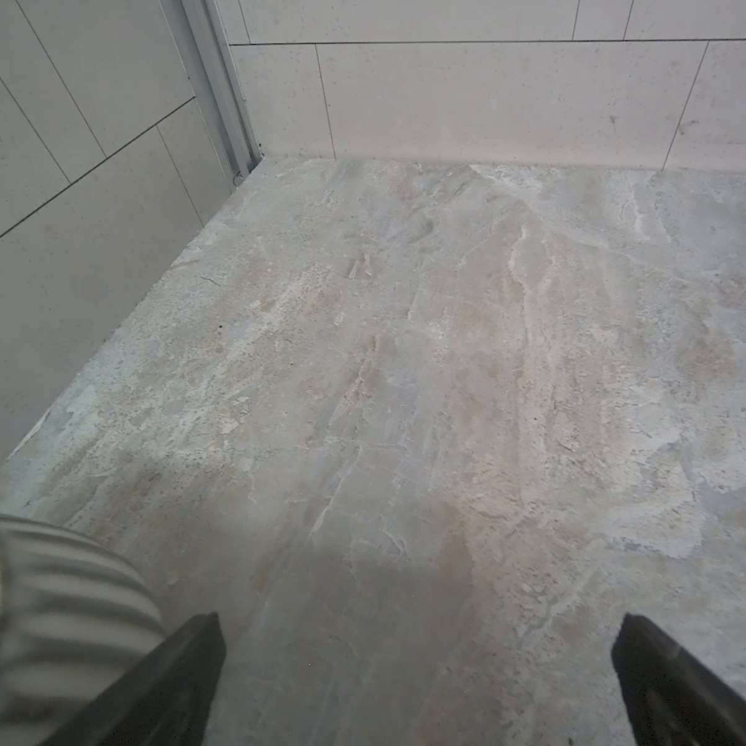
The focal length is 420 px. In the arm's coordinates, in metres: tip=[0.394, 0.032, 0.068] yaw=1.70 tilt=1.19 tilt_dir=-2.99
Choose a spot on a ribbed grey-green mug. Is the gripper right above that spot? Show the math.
Ribbed grey-green mug: at (33, 582)
Where the gripper would land: (424, 686)
Offset right in the image: about -0.088 m
Offset up in the image: about 0.010 m
Image right, in the arm's axes = (cos(yaw), sin(yaw)) = (cos(1.70), sin(1.70)) = (-0.129, 0.992)
Image up, in the arm's axes = (-sin(yaw), cos(yaw)) = (-0.992, -0.129)
Move = offset right * image right + offset up * image up = -0.088 * (-0.129, 0.992) + 0.010 * (-0.992, -0.129) = (0.001, -0.089) m
Goal = tip + move = (0.394, 0.032) + (0.001, -0.089) = (0.395, -0.057) m
Length of the move = sqrt(0.001^2 + (-0.089)^2) = 0.089 m
Lined up (within 0.02 m)? 0.089 >= 0.02, so no
